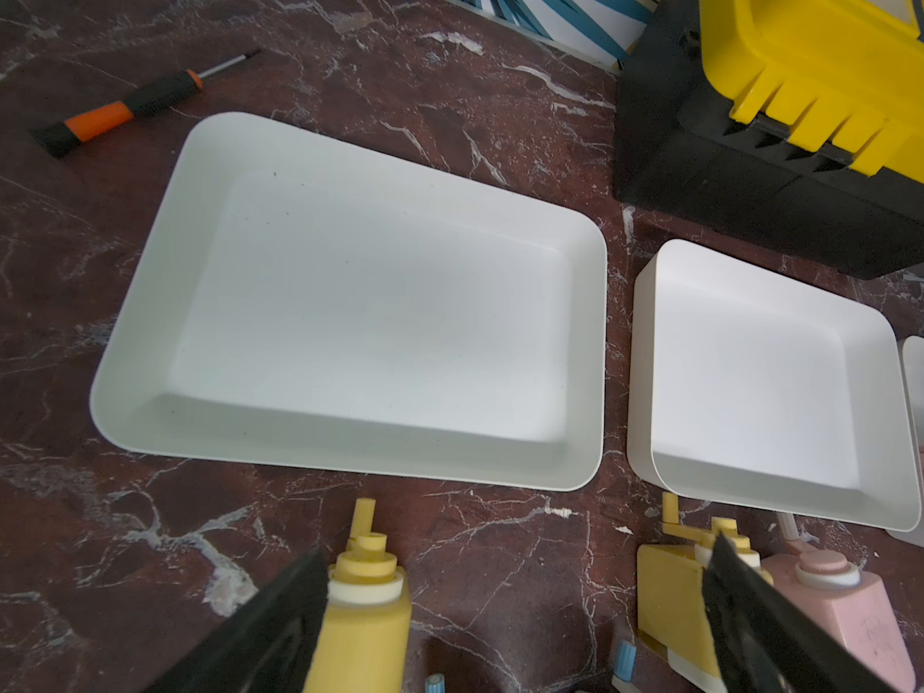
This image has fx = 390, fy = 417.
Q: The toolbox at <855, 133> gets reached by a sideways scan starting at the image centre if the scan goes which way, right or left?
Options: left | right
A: right
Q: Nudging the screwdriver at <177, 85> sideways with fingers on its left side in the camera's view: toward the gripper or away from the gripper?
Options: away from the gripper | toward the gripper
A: toward the gripper
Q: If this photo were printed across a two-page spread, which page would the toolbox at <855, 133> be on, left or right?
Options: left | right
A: right
